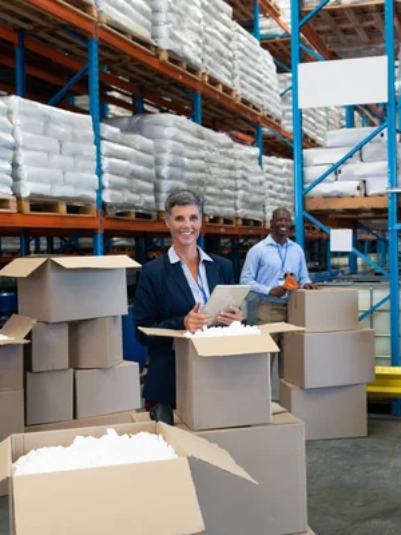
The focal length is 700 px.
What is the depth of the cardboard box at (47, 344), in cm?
471.9
